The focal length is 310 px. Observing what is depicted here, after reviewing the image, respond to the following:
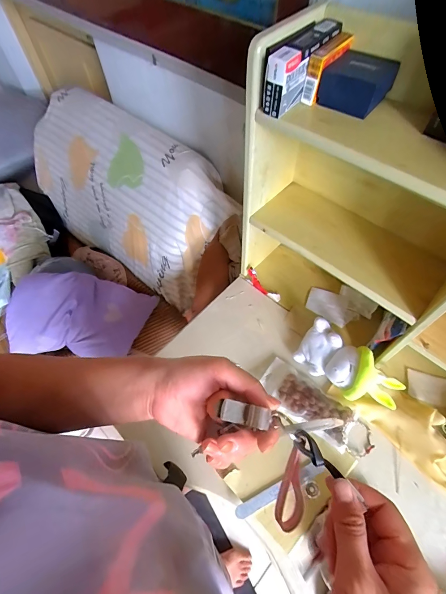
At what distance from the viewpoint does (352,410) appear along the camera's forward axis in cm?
61.4

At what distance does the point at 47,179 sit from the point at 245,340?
1070 millimetres

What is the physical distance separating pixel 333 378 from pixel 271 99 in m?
0.490

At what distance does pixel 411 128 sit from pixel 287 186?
266mm

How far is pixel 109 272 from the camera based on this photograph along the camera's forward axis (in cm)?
118.0

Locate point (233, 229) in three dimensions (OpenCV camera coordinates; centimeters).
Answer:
(3.8, -23.4, 107.3)

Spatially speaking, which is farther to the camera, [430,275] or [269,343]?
[269,343]

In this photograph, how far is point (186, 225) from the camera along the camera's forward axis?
0.955 metres

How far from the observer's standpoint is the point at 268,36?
1.281 feet

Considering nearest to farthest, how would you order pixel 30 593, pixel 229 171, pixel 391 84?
pixel 30 593 → pixel 391 84 → pixel 229 171

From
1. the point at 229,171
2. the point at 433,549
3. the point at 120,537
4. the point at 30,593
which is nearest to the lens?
the point at 30,593

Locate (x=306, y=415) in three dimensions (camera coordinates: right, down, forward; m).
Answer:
(0.161, 0.228, 0.599)

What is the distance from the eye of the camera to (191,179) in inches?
35.67

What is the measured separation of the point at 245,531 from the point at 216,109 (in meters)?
1.448

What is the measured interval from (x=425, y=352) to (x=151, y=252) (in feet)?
2.577

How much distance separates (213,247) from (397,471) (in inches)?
32.12

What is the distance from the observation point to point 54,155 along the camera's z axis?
1150 mm

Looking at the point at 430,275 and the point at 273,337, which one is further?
the point at 273,337

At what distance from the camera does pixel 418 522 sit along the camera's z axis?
20.86 inches

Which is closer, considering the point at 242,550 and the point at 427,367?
the point at 427,367

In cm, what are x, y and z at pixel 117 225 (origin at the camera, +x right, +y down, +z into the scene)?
(-36.7, -24.8, 108.4)

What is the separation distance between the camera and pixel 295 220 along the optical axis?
646 millimetres

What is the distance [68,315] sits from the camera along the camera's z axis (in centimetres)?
100.7
